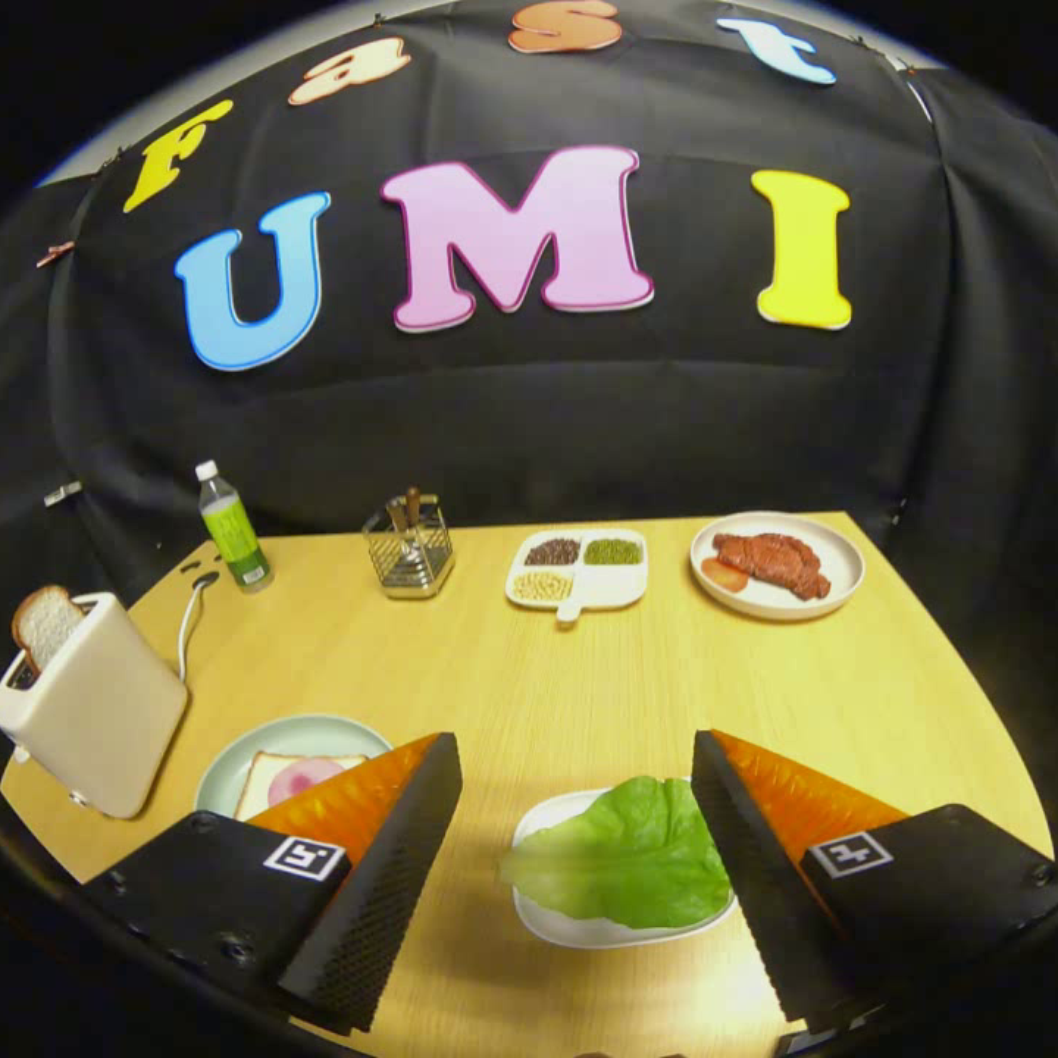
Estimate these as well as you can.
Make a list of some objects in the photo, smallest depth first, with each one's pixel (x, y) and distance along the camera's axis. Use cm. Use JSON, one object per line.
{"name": "green lettuce leaf", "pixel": [644, 854], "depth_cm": 22.5}
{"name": "white plate", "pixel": [219, 789], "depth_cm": 24.9}
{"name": "pink ham slice", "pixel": [296, 778], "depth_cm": 27.9}
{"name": "bread slice", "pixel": [265, 767], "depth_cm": 28.4}
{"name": "purple letter M", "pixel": [576, 200], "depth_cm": 47.8}
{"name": "cooked meat", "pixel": [785, 560], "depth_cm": 49.3}
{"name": "white plate", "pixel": [844, 565], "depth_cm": 49.7}
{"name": "green plastic bottle", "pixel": [222, 512], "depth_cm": 51.2}
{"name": "white divided dish", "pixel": [600, 587], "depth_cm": 51.4}
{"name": "metal wire basket", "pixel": [407, 540], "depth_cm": 51.7}

